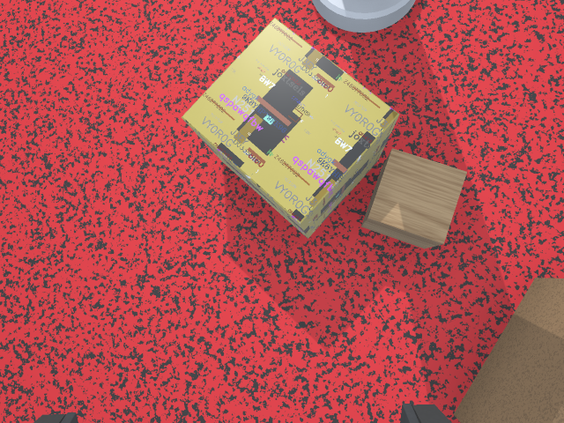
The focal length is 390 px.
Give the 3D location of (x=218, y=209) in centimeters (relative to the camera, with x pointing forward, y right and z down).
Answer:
(30.8, -5.0, -0.2)

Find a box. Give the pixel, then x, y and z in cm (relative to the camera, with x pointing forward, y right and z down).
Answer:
[293,126], at (21.4, 0.6, -4.7)

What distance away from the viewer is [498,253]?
0.280 meters

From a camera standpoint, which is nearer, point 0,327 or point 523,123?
point 523,123

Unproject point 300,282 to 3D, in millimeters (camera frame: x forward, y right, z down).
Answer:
(292, 14, 53)

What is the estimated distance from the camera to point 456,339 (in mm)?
274

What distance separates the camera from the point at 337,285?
28.9 cm

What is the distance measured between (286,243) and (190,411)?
0.142 metres

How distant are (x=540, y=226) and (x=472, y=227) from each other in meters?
0.046

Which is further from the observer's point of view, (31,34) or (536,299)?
(31,34)

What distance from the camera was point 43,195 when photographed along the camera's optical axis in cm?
32.6

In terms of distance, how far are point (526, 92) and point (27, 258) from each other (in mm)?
414

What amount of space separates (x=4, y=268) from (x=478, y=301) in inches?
14.52

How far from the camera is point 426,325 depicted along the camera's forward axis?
0.278 m

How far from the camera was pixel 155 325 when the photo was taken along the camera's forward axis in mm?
299

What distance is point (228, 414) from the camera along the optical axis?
0.283 metres

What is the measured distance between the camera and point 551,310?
0.234m

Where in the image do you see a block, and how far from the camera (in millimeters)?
[414,199], 245 millimeters

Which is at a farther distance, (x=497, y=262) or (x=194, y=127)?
(x=497, y=262)
